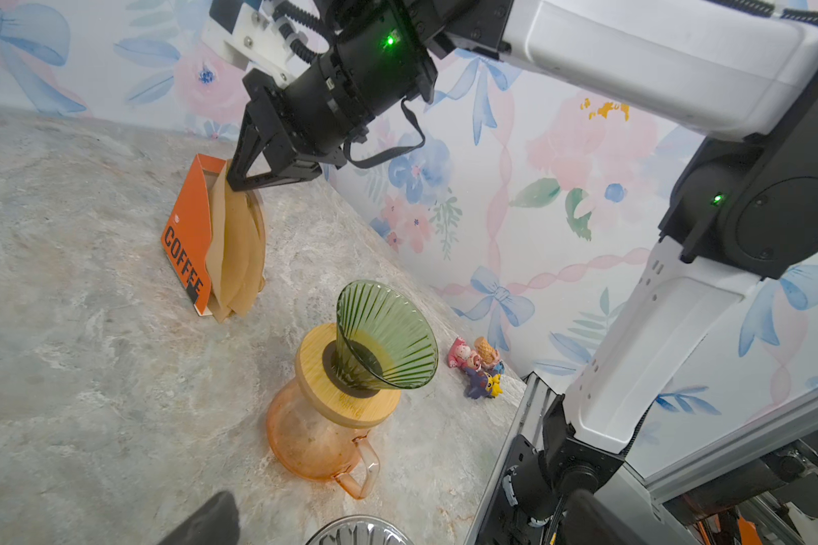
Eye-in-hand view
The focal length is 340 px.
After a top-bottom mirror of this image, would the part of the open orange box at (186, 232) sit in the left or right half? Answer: left
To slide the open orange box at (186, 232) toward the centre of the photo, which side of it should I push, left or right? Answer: left
